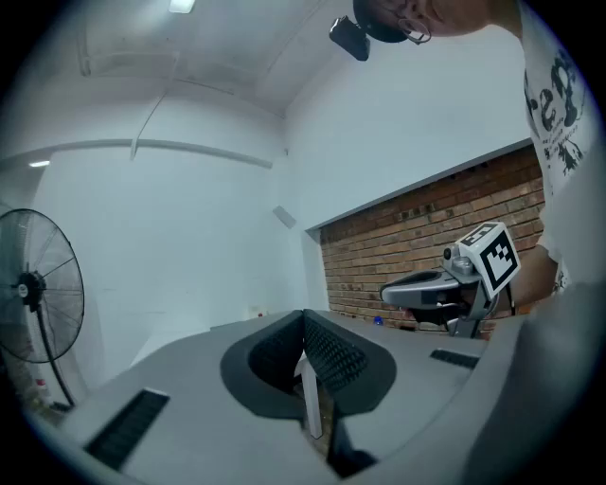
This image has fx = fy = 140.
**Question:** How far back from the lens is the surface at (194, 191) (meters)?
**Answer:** 0.972

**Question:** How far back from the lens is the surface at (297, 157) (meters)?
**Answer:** 1.492

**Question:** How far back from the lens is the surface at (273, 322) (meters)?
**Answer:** 0.083

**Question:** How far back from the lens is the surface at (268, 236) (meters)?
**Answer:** 1.272

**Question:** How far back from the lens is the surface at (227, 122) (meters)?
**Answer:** 1.229

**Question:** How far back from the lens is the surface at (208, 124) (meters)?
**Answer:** 1.090

